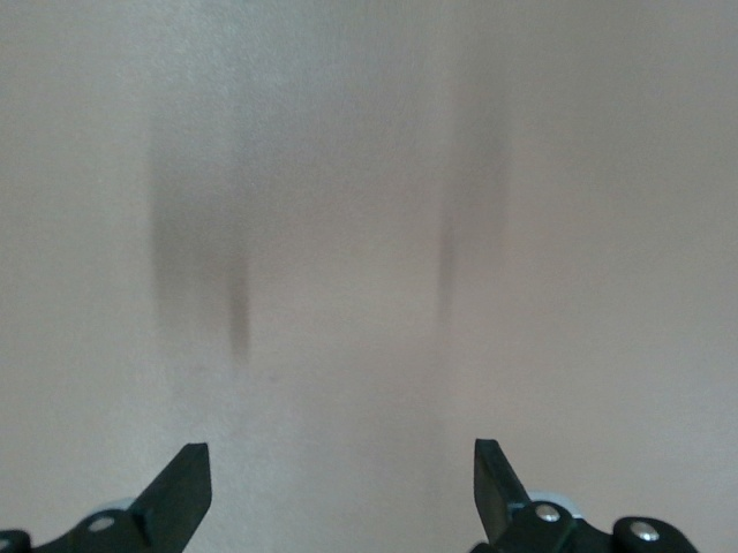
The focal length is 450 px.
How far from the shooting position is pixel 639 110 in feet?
0.723

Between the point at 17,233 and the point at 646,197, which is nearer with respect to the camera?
the point at 17,233

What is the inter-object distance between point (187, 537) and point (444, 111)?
18.8 centimetres

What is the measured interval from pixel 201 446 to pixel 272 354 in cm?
5.4

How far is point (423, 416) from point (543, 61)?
17.6cm

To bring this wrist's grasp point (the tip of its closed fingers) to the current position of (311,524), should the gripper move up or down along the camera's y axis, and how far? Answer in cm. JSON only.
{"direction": "down", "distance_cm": 5.3}

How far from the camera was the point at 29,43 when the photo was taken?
0.528 feet

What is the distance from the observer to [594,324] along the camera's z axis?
23.0cm

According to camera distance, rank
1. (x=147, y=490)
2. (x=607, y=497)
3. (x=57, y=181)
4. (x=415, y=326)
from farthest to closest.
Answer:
(x=607, y=497) → (x=415, y=326) → (x=57, y=181) → (x=147, y=490)

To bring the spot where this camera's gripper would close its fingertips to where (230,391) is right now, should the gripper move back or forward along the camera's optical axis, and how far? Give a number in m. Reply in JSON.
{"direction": "forward", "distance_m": 0.029}

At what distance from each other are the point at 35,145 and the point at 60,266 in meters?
0.046

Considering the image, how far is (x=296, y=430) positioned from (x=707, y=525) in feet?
0.837

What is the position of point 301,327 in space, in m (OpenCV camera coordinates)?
(-0.031, 0.020, 0.196)

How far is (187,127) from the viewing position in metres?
0.176

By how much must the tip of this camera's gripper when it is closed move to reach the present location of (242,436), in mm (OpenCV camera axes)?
(-47, 6, 32)

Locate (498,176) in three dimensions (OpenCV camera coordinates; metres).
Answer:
(0.059, -0.049, 0.208)

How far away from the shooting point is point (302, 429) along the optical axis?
202mm

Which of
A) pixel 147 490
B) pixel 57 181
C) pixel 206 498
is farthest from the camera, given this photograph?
pixel 57 181

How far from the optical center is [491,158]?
0.206 meters

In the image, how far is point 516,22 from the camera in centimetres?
20.0

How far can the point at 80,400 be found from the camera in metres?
0.180

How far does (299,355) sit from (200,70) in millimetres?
123

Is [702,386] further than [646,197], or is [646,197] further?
[702,386]

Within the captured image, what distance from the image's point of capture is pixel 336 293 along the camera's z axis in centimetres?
19.8

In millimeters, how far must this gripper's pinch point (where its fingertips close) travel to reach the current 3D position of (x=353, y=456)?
50

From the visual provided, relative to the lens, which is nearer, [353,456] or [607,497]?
[353,456]

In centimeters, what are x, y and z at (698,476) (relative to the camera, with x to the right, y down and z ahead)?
(19.0, 11.4, 25.9)
